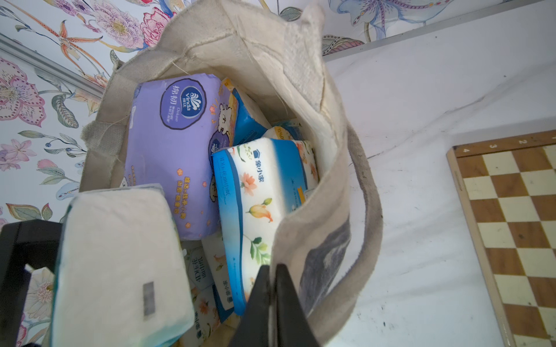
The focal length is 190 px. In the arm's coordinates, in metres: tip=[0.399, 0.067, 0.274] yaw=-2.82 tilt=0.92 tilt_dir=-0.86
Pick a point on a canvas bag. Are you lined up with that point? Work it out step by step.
Canvas bag: pixel (264, 54)
Where the gripper would land if lowered vertically: (345, 256)
Offset right in the image ≈ -0.006 m
Offset up in the image ≈ 0.135 m
Image right, in the arm's axes = (cos(yaw), sin(yaw)) = (cos(-2.82), sin(-2.82)) = (-0.949, -0.316)
Image up, in the arm's axes = (-sin(yaw), cos(yaw)) = (0.316, -0.949)
Move = offset right × image right + offset up × image up = -0.006 × (-0.949, -0.316) + 0.135 × (0.316, -0.949) = (0.048, -0.126) m
Target = tip + move = (0.399, 0.067) + (0.048, -0.126) = (0.447, -0.059) m
Distance to move = √(0.048² + (-0.126)²) = 0.135 m
Lined up (within 0.02 m)? 0.135 ≥ 0.02, so no
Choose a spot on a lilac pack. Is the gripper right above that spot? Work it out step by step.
Lilac pack: pixel (174, 156)
Where the gripper would land if lowered vertically: (345, 256)
Offset right in the image ≈ -0.090 m
Offset up in the image ≈ 0.076 m
Image right, in the arm's axes = (cos(yaw), sin(yaw)) = (cos(-2.82), sin(-2.82)) = (-0.949, -0.316)
Image up, in the arm's axes = (-sin(yaw), cos(yaw)) = (0.316, -0.949)
Move = offset right × image right + offset up × image up = -0.090 × (-0.949, -0.316) + 0.076 × (0.316, -0.949) = (0.109, -0.044) m
Target = tip + move = (0.399, 0.067) + (0.109, -0.044) = (0.508, 0.023) m
Distance to move = √(0.109² + (-0.044)²) = 0.118 m
Lined up (within 0.02 m)? 0.118 ≥ 0.02, so no
